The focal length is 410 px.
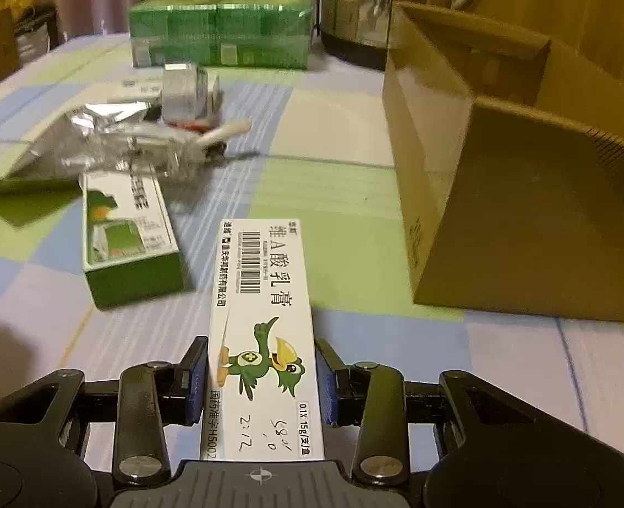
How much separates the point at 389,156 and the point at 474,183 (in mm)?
200

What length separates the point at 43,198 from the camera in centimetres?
28.9

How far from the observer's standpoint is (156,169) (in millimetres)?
277

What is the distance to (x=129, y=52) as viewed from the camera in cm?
58.7

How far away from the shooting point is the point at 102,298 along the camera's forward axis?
0.697 ft

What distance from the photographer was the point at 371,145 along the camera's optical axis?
389mm

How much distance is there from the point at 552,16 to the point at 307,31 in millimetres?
525

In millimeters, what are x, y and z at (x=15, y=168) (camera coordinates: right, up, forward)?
(-220, 65, 247)

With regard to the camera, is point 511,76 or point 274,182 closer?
point 274,182

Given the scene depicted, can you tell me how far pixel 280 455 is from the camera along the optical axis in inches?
4.07

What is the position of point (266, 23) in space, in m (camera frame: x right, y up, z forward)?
(-0.053, 0.305, 0.486)

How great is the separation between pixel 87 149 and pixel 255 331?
10.57 inches

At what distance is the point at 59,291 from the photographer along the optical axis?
22.2cm

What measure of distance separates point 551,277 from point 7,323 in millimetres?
329

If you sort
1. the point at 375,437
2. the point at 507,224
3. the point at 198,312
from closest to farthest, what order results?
the point at 375,437
the point at 507,224
the point at 198,312

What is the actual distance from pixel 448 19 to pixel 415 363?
0.388 m

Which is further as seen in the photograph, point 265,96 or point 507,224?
point 265,96

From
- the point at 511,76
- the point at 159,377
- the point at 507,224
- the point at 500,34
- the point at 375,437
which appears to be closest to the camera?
the point at 375,437

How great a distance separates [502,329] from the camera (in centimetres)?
23.4

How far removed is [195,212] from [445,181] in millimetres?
180

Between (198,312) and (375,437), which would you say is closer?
(375,437)

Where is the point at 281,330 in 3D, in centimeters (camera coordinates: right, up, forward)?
(-1.0, -2.5, 13.5)

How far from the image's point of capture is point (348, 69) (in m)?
0.559
